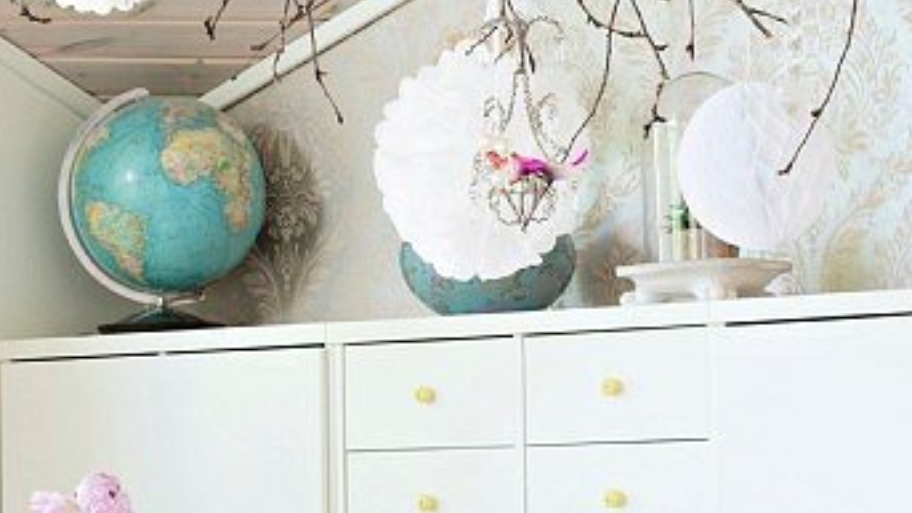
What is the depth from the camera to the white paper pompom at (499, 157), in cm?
302.5
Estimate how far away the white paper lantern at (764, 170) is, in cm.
333.2
